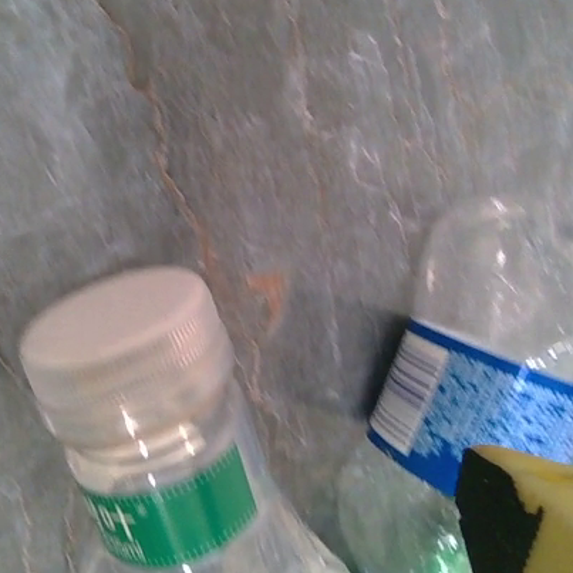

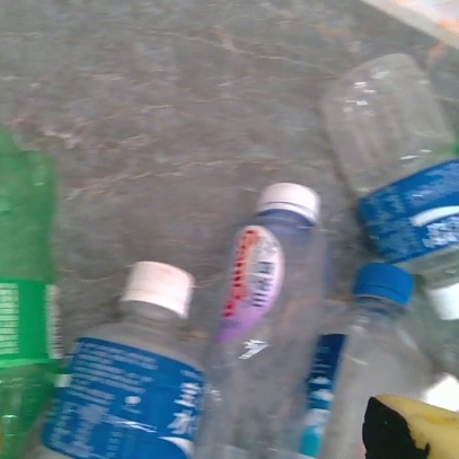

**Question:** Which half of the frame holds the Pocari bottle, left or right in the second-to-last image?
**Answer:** Right

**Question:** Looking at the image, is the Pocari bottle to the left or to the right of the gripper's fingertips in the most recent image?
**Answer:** Right

